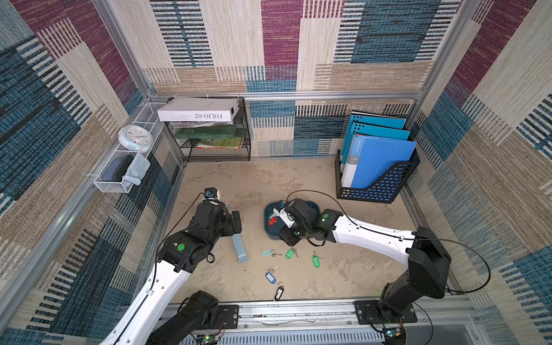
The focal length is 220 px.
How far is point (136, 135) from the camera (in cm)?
76.4
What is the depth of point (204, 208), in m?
0.51
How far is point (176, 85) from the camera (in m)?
0.92
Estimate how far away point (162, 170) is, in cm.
107.1
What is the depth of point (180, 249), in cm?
46.1
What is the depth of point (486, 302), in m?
0.71
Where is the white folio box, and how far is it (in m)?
(206, 108), 0.832 m
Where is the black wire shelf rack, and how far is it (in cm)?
(198, 141), 104.3 cm
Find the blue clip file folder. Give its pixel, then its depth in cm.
(370, 157), 89.1 cm
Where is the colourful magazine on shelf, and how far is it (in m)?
(222, 142), 1.022 m
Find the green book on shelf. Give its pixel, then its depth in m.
(223, 131), 1.026 m
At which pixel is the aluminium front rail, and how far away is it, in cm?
(442, 320), 73.5 cm
